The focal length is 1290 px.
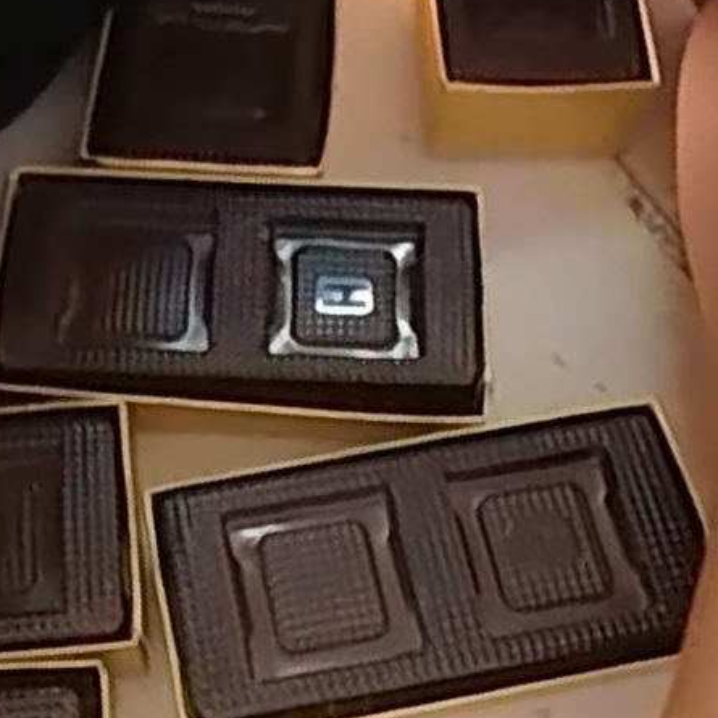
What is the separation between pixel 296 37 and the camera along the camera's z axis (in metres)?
0.336

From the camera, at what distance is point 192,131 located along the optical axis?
1.046 ft

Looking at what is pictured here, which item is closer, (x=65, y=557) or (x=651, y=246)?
(x=65, y=557)

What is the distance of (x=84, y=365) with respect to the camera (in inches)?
11.35

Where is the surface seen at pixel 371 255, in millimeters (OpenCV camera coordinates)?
(3, -24, 306)

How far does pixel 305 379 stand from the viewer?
0.949 feet

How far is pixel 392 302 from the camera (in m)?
0.301

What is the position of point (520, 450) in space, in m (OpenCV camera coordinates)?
(0.035, 0.020, 0.283)

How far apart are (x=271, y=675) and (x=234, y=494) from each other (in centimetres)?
4.0

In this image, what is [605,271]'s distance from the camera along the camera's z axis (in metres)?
0.342

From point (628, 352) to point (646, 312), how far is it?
0.014 meters

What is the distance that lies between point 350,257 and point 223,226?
0.102ft

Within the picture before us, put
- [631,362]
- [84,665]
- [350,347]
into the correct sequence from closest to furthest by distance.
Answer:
[84,665], [350,347], [631,362]

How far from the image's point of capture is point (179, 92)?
1.070ft

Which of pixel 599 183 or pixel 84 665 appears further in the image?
pixel 599 183

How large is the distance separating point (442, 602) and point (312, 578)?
0.090ft

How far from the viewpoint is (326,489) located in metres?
0.276

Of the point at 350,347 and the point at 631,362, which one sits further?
the point at 631,362

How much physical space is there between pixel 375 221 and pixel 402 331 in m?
0.029

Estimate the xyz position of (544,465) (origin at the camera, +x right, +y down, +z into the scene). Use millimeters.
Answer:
(40, 23, 283)

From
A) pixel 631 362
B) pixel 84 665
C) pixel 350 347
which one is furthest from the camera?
pixel 631 362

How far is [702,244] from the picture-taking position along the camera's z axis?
28.8cm

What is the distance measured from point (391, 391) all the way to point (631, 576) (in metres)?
0.065
